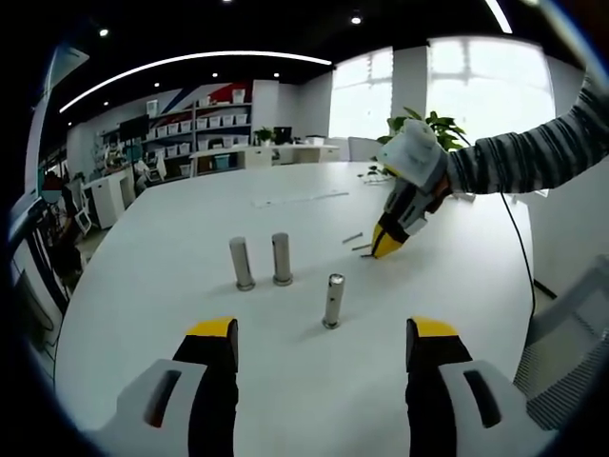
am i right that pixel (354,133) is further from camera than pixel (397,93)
Yes

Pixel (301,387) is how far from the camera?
In this image, the depth of pixel (301,387) is roughly 0.13 m.

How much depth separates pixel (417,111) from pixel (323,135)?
Taking pixel (417,111) as the reference, pixel (323,135) is farther away by 2.25 m.

